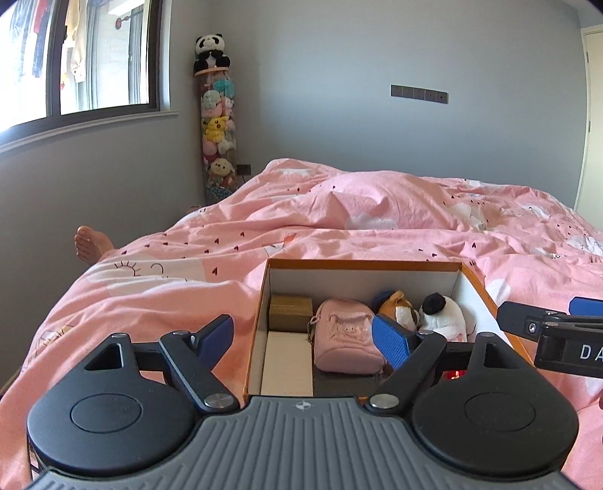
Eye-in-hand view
Query: Estimate depth: the small brown box near [291, 311]. Use centimetres. Round it. Number only.
Result: 37
Query: is the pink mini backpack near [347, 339] more distant from the lens than the open orange-edged cardboard box near [361, 265]
(yes/no)
Result: No
Query: Is the separation between the black cap near [433, 304] and the camera under 20 cm? (yes/no)
Result: No
